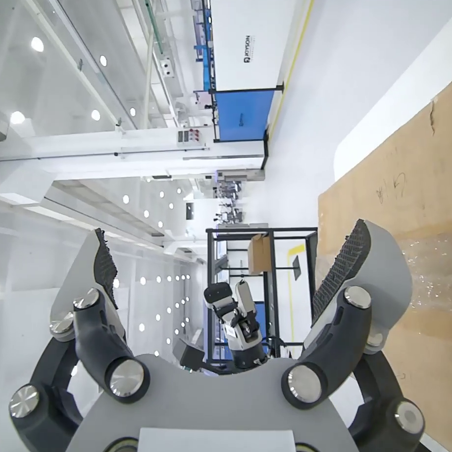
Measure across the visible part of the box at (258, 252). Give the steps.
True span ≈ 23.3 cm
Edges: (258, 234), (260, 273)
Span in pixels = √((260 - 258)² + (273 - 234)²) = 39 px
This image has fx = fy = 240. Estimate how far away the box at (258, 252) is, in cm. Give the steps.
Depth = focal length · true span / span in pixels = 240 · 23.3 / 39 = 143.4 cm
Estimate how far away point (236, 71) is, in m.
3.357
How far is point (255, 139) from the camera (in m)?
5.088
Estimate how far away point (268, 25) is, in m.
2.692
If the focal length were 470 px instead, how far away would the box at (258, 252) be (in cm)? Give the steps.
Depth = focal length · true span / span in pixels = 470 · 23.3 / 39 = 280.8 cm
